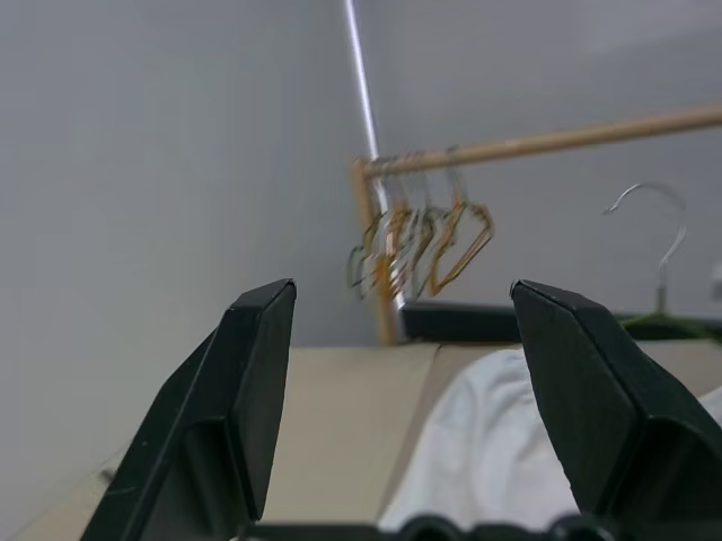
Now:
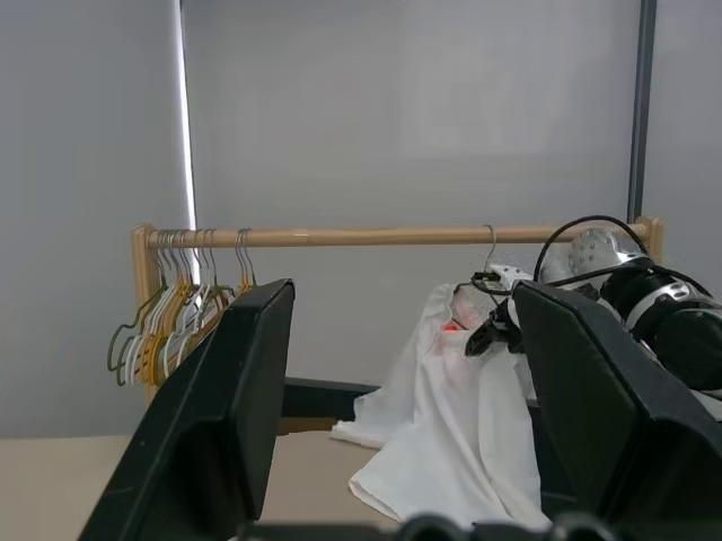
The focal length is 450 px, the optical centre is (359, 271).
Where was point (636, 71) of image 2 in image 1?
out of view
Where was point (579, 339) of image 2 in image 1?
on the gripper
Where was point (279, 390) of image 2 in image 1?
on the gripper
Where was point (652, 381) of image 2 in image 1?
on the gripper
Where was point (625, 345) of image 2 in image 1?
on the gripper
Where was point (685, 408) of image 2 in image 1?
on the gripper
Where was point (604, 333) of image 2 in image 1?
on the gripper
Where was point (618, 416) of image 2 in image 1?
on the gripper
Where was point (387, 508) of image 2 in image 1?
hidden
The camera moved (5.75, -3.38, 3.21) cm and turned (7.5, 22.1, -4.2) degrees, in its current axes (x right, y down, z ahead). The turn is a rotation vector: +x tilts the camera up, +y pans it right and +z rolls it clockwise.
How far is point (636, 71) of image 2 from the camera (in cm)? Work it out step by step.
Same point in image 1: out of view, so can't triangulate
Depth by eye ≈ 109.4 cm
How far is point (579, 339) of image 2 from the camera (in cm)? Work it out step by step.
Same point in image 1: it moves with the camera, so can't triangulate
Depth by eye ≈ 7.5 cm
